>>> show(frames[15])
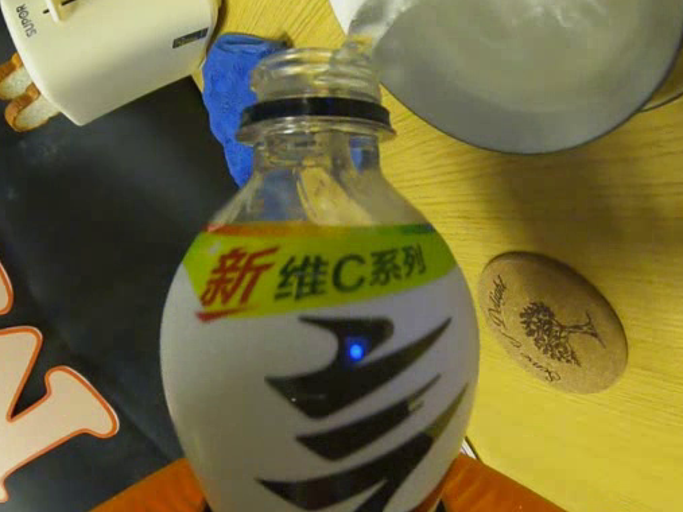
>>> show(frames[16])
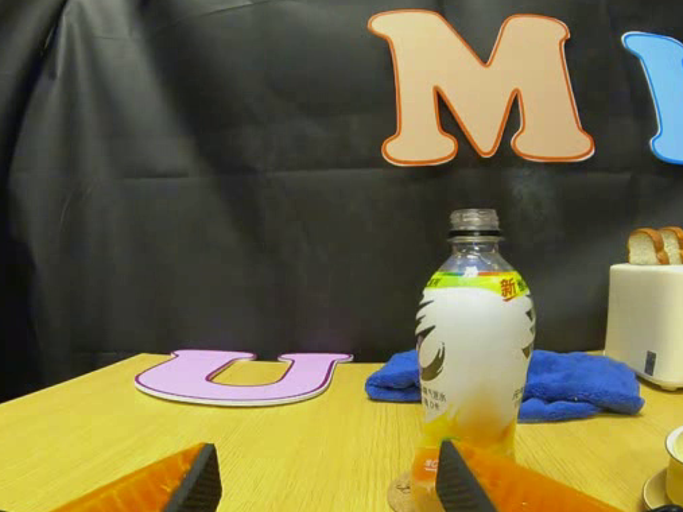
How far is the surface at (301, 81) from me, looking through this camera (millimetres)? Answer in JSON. {"estimate_mm": 722}
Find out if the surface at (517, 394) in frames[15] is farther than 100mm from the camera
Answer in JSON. {"estimate": true}
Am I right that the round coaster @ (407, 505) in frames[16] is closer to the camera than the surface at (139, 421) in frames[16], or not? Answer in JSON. {"estimate": true}
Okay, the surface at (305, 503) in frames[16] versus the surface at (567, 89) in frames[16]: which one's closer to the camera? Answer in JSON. {"estimate": "surface at (305, 503) in frames[16]"}
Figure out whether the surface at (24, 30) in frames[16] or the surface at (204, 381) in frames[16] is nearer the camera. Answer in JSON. {"estimate": "surface at (204, 381) in frames[16]"}
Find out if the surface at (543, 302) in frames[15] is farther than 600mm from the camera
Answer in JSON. {"estimate": false}
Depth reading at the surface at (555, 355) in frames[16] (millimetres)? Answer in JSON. {"estimate_mm": 506}
